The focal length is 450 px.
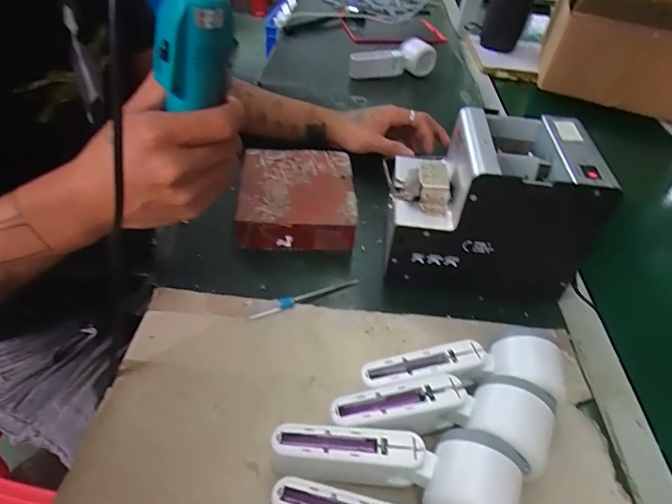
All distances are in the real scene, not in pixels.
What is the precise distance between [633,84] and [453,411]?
2.435 ft

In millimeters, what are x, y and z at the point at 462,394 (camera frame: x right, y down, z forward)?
(96, 108, 339)

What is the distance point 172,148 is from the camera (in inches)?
11.95

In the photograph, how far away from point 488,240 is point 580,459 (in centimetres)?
19.2

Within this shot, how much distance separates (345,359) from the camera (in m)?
0.40

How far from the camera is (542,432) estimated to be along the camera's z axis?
322mm

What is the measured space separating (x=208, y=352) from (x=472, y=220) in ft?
0.86

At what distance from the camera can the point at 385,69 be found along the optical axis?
0.84 m

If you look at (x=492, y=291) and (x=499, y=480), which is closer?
(x=499, y=480)

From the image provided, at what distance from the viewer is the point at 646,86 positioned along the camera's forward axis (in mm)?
779

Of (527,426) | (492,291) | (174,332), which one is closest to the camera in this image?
(527,426)

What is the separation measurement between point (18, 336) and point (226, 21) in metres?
0.43

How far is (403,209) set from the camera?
439 millimetres

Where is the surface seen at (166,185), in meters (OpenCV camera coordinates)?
(-0.117, -0.046, 0.309)

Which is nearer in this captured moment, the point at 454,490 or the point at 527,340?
the point at 454,490

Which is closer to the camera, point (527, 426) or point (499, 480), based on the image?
point (499, 480)

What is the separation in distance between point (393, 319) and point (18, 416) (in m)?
0.45

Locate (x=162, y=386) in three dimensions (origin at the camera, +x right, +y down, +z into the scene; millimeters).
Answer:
(-141, 110, 367)

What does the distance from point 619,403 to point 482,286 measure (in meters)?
0.15

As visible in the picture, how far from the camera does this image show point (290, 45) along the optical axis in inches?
38.17

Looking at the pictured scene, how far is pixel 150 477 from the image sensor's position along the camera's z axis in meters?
0.32

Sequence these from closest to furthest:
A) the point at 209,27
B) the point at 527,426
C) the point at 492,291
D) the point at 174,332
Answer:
the point at 209,27 < the point at 527,426 < the point at 174,332 < the point at 492,291

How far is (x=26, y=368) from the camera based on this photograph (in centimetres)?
50.5
